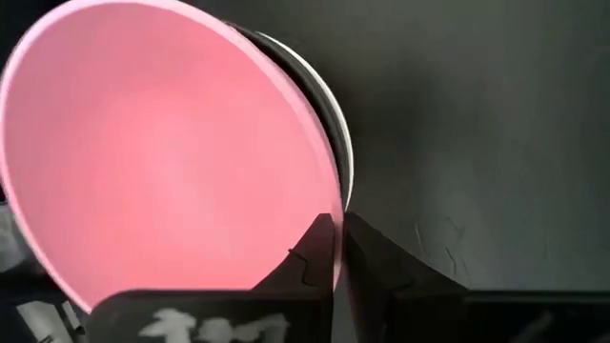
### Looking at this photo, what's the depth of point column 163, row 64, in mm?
137

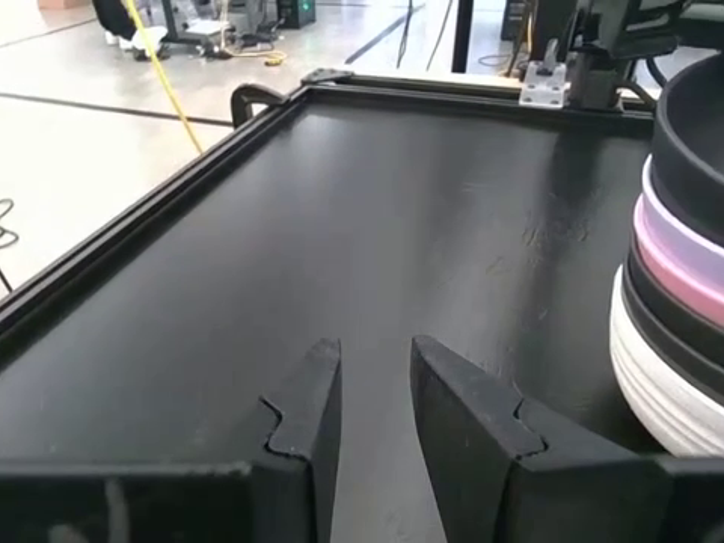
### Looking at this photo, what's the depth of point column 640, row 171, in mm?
507

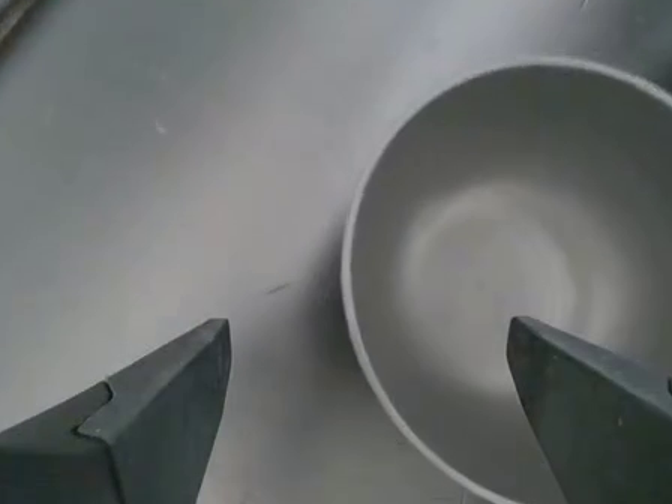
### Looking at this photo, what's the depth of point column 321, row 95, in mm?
245

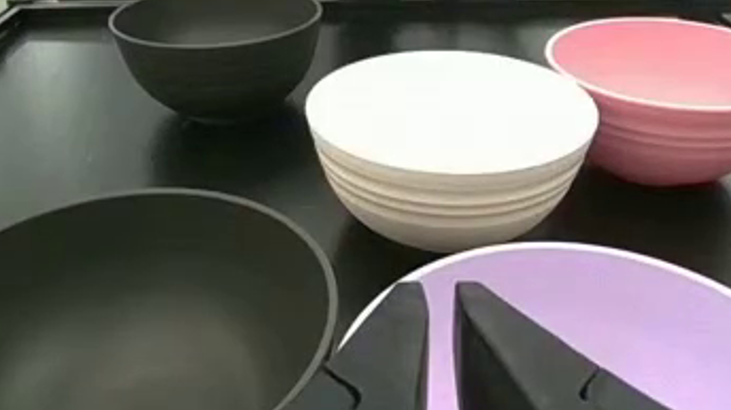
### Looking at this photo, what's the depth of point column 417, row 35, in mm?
669

